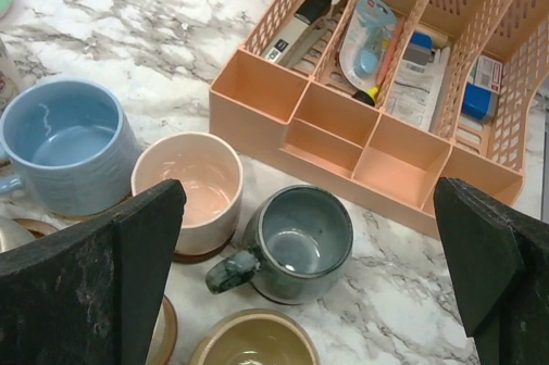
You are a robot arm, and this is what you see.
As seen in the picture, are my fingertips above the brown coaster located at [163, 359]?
yes
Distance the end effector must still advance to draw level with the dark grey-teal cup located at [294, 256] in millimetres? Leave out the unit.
93
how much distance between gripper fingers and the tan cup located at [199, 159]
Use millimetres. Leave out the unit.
272
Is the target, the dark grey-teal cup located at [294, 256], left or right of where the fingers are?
left
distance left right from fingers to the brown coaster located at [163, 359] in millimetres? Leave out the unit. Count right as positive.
-130
